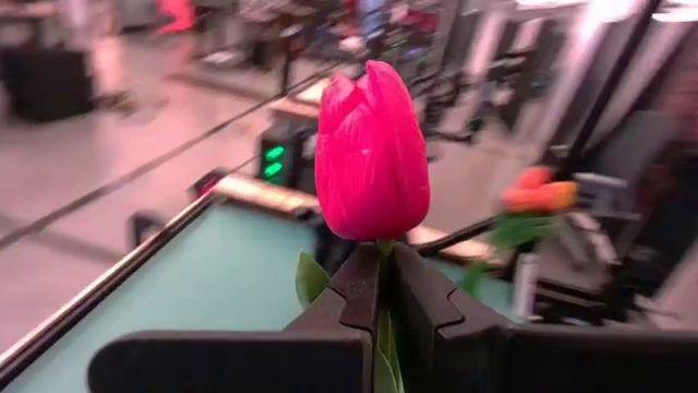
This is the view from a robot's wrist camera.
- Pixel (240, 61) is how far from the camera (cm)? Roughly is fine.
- around 548 centimetres
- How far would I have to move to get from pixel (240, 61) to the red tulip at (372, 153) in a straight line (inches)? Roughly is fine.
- around 238 inches
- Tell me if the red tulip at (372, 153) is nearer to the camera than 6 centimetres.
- no
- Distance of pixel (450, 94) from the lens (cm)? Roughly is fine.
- around 258 centimetres
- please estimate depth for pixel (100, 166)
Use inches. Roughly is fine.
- around 101 inches
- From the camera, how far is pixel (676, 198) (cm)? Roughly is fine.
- around 214 centimetres
